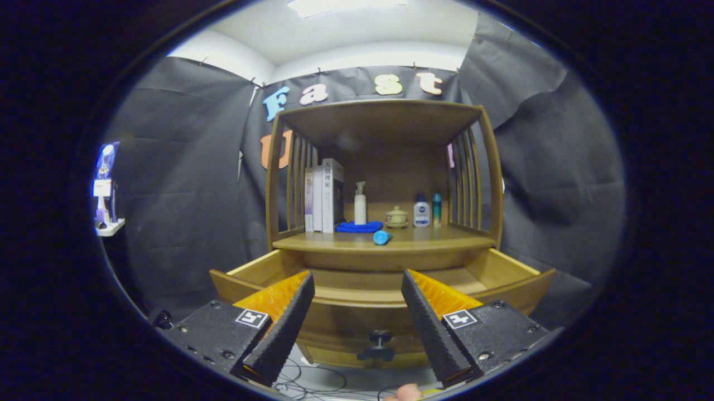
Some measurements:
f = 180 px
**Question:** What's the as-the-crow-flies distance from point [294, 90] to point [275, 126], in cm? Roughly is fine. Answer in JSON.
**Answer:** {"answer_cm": 115}

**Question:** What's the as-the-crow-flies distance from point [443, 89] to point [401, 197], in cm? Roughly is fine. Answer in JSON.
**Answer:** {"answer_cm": 115}

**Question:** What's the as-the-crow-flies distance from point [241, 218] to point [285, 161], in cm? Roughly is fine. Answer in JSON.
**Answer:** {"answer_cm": 59}

